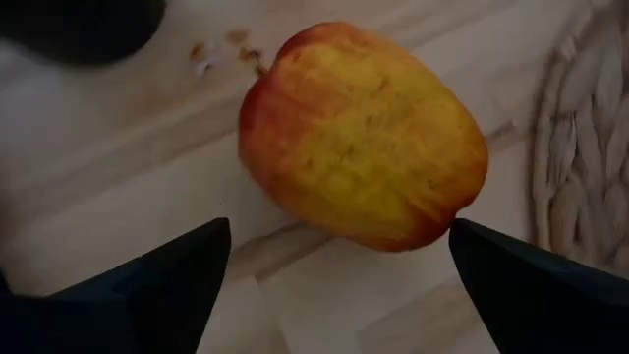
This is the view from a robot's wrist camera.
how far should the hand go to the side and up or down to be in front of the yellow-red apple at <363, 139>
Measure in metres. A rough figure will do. 0.00 m to the right, then 0.03 m up
